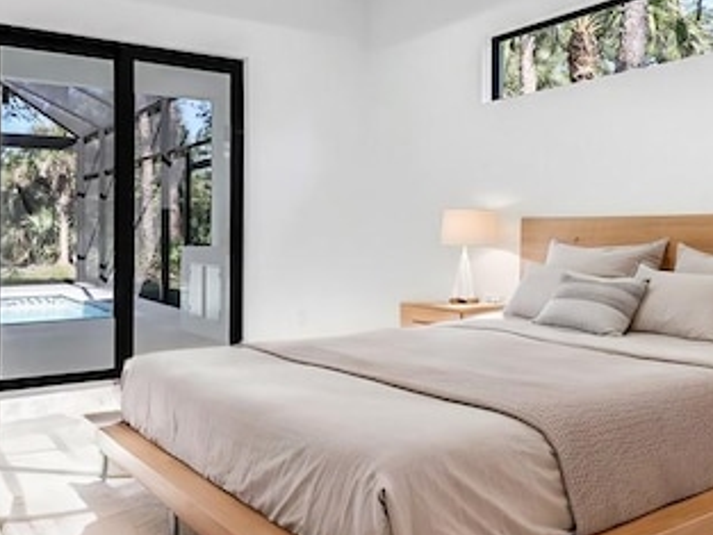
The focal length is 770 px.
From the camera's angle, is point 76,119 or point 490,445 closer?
point 490,445

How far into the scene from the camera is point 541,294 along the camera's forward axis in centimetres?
395

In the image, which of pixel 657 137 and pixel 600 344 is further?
pixel 657 137

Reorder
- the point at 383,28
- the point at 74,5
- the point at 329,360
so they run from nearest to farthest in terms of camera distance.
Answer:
the point at 329,360 → the point at 74,5 → the point at 383,28

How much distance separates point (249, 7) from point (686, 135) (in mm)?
3259

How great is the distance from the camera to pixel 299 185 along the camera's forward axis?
5976 millimetres

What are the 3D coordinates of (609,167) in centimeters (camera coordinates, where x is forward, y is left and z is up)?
(434, -142, 56)

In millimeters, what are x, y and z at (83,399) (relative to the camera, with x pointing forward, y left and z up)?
(4697, 1693, -816)

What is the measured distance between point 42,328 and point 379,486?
13.8 feet

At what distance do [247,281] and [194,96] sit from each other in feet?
4.66

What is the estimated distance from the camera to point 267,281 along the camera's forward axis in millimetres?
5834

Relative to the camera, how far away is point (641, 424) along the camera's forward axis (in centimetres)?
219

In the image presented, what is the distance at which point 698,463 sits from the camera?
2317 mm

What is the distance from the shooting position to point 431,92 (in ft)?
18.4

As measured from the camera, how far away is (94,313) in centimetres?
531

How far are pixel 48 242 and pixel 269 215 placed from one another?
160 centimetres

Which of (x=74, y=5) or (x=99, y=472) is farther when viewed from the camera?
(x=74, y=5)

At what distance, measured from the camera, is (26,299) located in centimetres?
499

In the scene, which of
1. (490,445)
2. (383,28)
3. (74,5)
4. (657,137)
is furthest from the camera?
(383,28)

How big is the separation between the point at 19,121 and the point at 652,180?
388 cm

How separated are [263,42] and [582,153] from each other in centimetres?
259

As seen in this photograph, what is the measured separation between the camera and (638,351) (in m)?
2.94

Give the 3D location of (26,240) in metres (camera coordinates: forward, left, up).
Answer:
(4.94, 2.15, 0.18)
